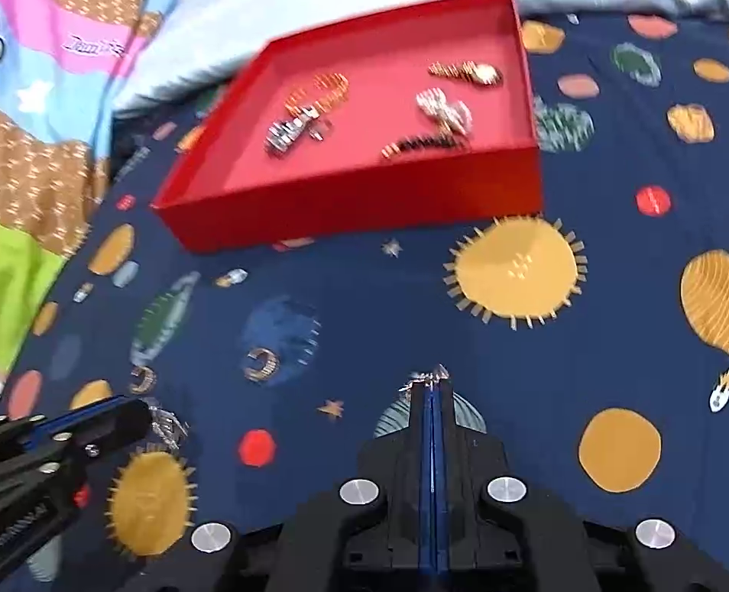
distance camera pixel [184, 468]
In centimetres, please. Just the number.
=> 23.2
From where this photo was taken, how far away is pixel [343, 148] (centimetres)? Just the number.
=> 33.9
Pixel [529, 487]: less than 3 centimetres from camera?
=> No.
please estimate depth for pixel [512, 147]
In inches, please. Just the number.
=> 8.1
